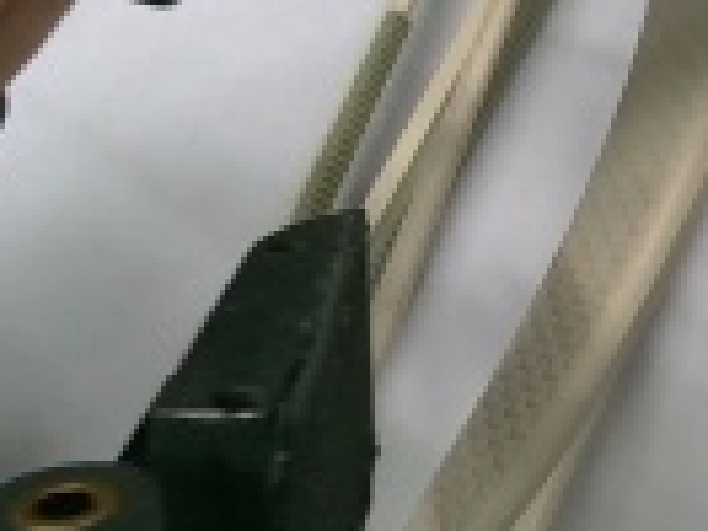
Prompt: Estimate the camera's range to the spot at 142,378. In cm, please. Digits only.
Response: 23.4

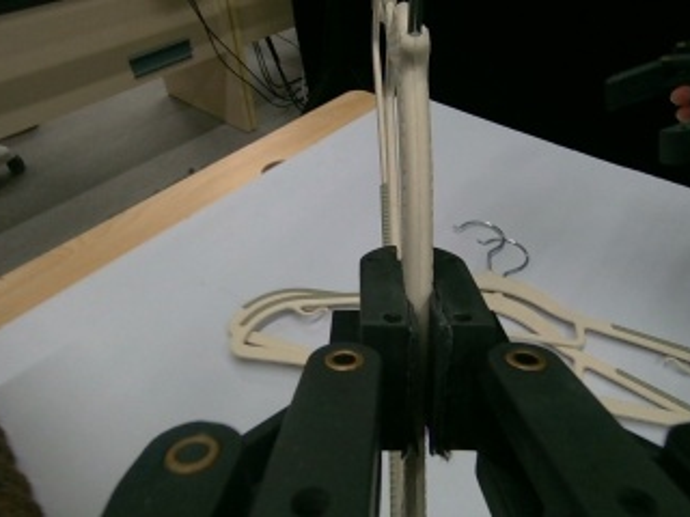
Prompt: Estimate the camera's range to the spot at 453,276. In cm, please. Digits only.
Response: 9.1

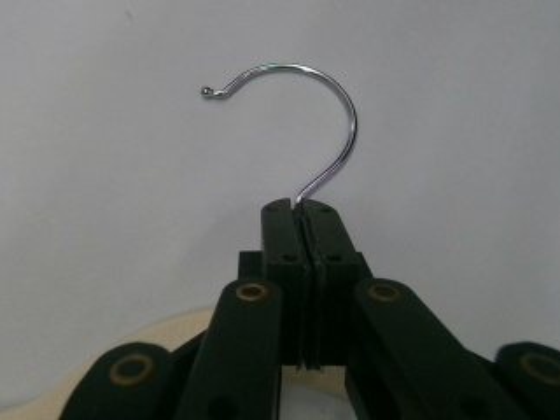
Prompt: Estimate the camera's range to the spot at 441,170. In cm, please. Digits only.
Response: 12.0

